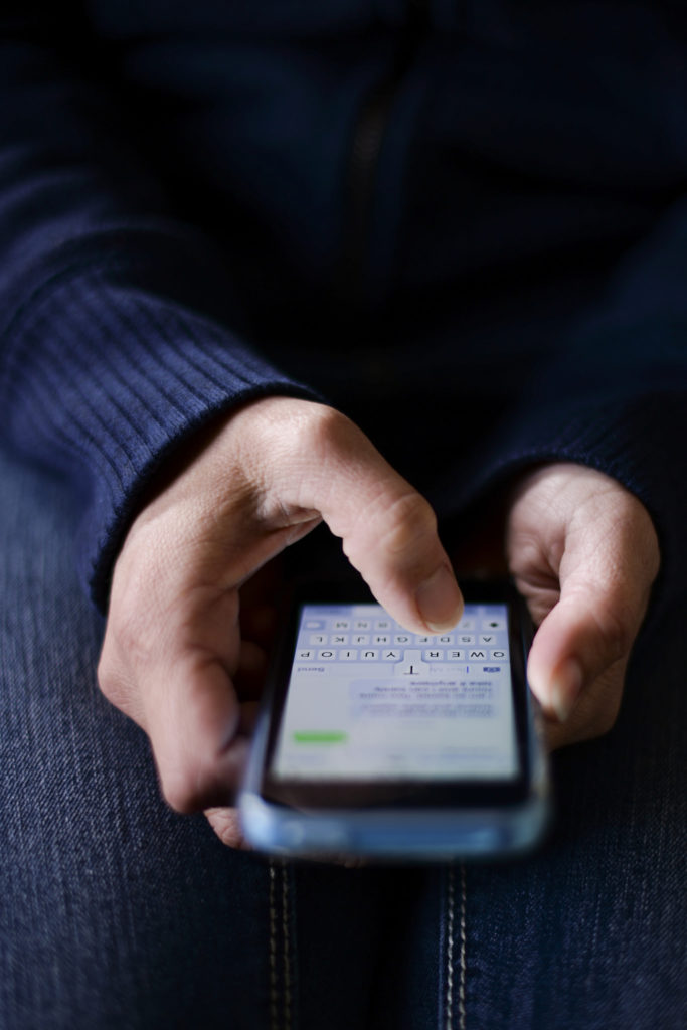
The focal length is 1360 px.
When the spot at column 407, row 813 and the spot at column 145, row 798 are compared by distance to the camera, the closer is the spot at column 407, row 813.
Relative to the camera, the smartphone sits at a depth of thirty-three centimetres.
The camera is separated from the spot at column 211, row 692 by thirty-four centimetres.
